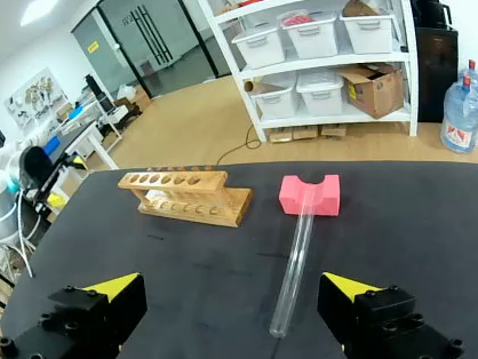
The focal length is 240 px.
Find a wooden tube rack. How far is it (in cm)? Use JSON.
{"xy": [217, 206], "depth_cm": 38.7}
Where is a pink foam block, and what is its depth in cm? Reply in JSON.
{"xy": [327, 193], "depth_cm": 30.0}
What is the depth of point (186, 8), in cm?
266.6
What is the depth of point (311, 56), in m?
1.208
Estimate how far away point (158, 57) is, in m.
3.466
